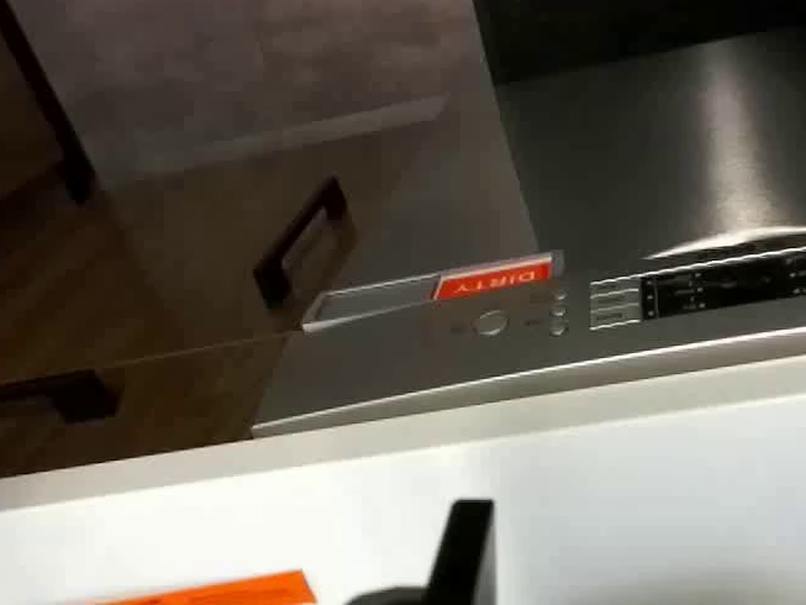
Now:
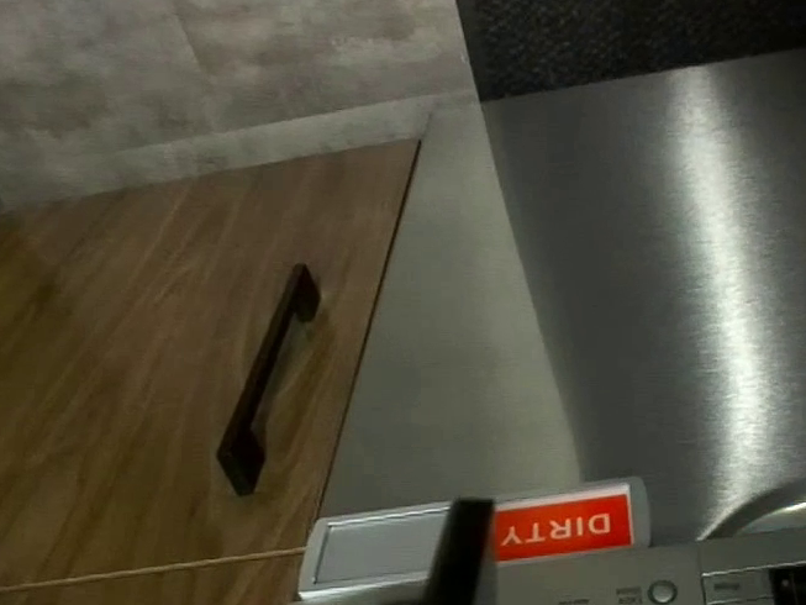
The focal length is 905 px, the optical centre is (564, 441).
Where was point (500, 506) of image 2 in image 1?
[455, 275]
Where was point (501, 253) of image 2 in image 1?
[488, 162]
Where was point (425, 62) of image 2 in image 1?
[449, 64]
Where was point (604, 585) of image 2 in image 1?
[521, 297]
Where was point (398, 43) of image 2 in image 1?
[427, 48]
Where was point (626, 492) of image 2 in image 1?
[549, 258]
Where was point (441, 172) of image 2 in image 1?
[452, 127]
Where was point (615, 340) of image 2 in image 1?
[563, 193]
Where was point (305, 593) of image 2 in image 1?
[306, 324]
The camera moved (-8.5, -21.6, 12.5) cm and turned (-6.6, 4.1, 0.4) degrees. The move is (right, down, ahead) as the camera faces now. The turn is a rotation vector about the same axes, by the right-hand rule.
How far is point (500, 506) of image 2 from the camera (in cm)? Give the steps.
In image 1: (455, 275)
Lens distortion: small
Without the rotation = (455, 275) rotated by (6.6, -4.1, -0.4) degrees = (383, 163)
Shift in y = 163 - 506 = -343 px
Pixels from centre = 163 - 441 = -278 px
Depth = (focal length * move down - pixels from centre * move ahead) / shift = (905 * (-21.6) - (-278) * 12.5) / (-343) = (-19548 - (-3475)) / (-343) = -16073 / (-343) = 46.9 cm
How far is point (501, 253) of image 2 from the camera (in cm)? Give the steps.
In image 1: (488, 162)
Lens distortion: small
Without the rotation = (488, 162) rotated by (6.6, -4.1, -0.4) degrees = (415, 41)
Shift in y = 41 - 253 = -212 px
Pixels from centre = 41 - 441 = -400 px
Depth = (focal length * move down - pixels from centre * move ahead) / shift = (905 * (-21.6) - (-400) * 12.5) / (-212) = (-19548 - (-5000)) / (-212) = -14548 / (-212) = 68.6 cm
